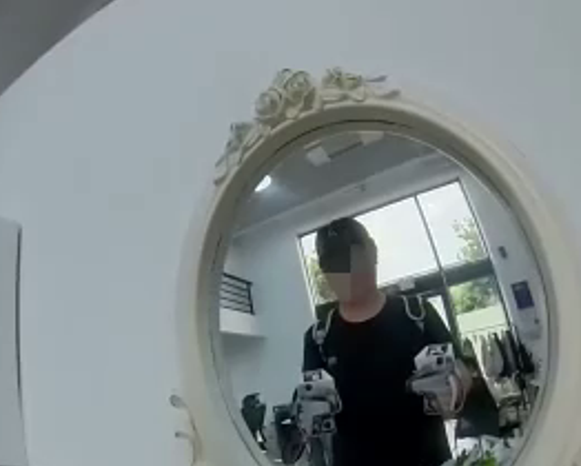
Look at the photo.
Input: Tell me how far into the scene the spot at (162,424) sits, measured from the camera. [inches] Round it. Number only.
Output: 19
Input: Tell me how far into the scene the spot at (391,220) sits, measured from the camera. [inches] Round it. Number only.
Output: 19
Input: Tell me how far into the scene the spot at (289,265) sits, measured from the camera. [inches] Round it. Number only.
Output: 20
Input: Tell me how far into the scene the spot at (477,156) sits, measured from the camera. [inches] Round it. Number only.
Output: 16
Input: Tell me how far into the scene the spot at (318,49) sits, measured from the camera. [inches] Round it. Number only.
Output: 23
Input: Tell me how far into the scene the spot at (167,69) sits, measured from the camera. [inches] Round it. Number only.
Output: 31
